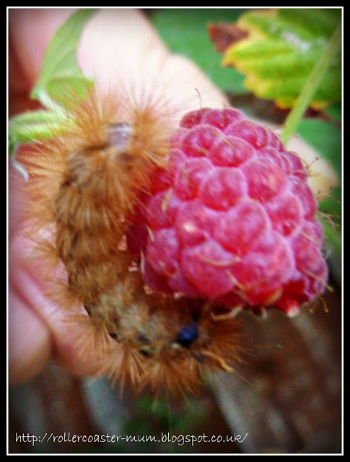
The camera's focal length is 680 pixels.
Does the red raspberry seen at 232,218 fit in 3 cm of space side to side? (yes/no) yes
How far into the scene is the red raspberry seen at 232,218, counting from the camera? 6.6 cm, roughly.
